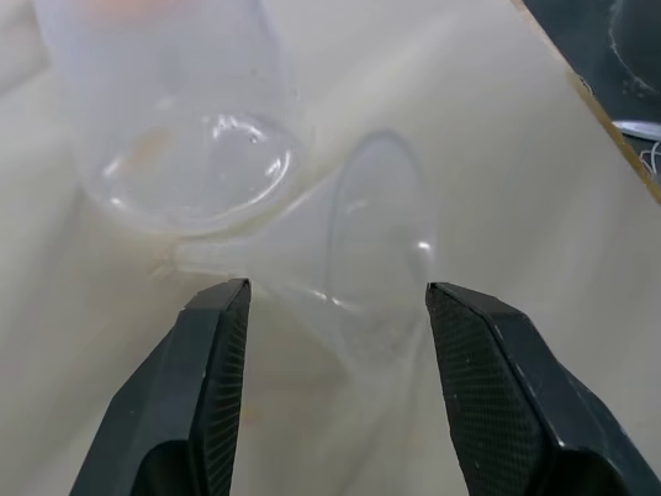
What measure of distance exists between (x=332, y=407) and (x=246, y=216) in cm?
6.1

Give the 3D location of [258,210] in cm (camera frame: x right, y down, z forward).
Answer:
(-2.2, -1.1, 14.6)

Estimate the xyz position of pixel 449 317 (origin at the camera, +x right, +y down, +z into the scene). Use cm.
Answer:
(2.3, 1.4, 9.4)

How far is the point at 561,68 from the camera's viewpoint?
219 mm

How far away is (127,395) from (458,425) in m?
0.056

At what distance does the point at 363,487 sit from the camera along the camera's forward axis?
0.113m

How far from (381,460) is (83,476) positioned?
79 millimetres

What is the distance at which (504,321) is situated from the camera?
7.5 cm

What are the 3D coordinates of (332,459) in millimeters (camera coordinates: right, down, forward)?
(0, 53, 118)

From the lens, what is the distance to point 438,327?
10.1 centimetres

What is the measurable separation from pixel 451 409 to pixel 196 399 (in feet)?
0.163

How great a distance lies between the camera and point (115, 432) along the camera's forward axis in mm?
58

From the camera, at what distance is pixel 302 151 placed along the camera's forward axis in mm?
162

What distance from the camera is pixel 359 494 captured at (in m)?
0.112

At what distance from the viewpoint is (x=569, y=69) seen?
0.220 metres

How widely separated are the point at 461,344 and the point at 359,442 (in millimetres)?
50

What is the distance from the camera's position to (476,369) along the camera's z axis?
0.077 m
